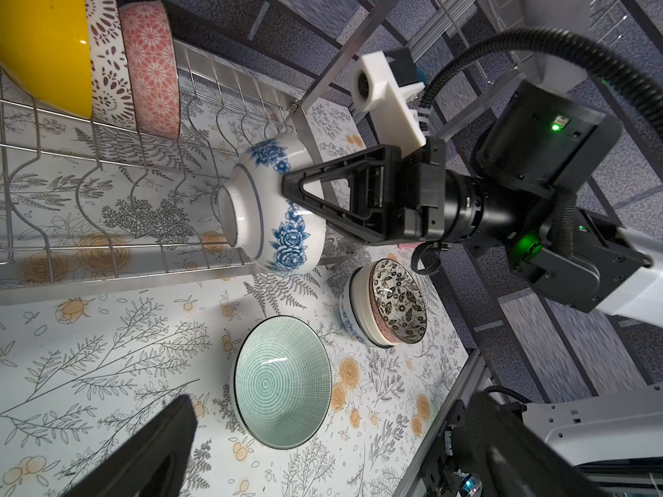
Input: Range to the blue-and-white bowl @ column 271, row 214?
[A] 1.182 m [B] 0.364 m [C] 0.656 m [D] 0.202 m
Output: D
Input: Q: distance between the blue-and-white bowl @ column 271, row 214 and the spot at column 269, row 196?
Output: 0.013 m.
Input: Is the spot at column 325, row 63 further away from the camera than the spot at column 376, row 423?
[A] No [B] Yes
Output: B
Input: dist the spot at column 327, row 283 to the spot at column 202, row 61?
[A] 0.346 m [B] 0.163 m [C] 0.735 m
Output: A
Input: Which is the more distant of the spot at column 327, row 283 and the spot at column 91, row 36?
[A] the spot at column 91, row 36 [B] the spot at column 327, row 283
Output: B
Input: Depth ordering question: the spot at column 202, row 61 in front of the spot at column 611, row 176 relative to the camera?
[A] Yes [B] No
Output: A
